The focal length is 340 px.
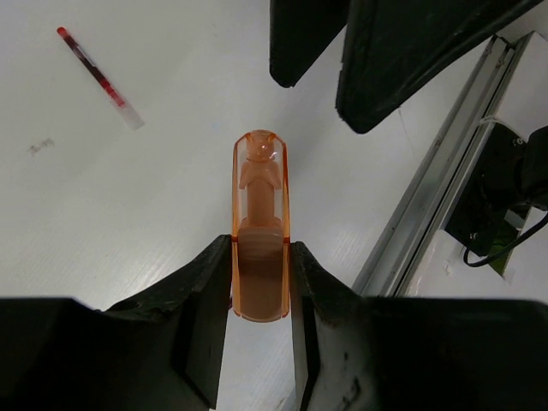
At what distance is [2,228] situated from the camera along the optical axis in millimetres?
338

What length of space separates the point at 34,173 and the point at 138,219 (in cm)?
11.6

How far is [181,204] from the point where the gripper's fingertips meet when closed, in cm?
25.5

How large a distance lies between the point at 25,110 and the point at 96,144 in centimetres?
8.0

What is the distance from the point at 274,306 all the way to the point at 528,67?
62.4 centimetres

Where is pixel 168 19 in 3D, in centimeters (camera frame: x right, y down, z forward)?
(-13.1, -23.4, 41.3)

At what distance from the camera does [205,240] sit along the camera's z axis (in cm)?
38.4

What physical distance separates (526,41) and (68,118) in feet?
2.269

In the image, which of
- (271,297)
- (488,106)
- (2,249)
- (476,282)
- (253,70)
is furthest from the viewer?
(488,106)

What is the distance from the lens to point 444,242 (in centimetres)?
45.3

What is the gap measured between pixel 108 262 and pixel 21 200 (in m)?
0.108

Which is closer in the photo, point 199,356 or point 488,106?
point 199,356

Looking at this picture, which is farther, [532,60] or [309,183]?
[532,60]

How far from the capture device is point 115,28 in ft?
1.297

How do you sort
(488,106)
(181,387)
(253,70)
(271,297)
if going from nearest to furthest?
(181,387) → (271,297) → (253,70) → (488,106)

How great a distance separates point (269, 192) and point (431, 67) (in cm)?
6.8

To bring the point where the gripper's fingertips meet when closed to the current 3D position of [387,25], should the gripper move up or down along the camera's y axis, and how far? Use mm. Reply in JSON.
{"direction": "up", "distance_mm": 62}

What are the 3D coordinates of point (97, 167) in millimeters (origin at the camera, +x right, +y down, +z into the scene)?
(-195, -45, 368)

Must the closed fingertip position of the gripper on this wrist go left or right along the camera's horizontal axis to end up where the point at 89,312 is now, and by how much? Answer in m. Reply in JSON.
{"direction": "left", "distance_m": 0.016}

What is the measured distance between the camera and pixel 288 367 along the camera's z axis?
38.5 centimetres

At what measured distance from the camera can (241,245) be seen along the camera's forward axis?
0.448 ft

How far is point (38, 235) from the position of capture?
345mm

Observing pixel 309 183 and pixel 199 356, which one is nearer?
pixel 199 356

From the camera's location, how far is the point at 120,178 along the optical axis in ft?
1.220

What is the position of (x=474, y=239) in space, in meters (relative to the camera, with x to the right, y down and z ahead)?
(0.277, 0.042, 0.460)

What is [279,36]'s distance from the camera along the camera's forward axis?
152 mm

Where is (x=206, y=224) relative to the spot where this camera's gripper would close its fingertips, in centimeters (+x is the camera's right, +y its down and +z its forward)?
(-7.1, 0.2, 23.8)
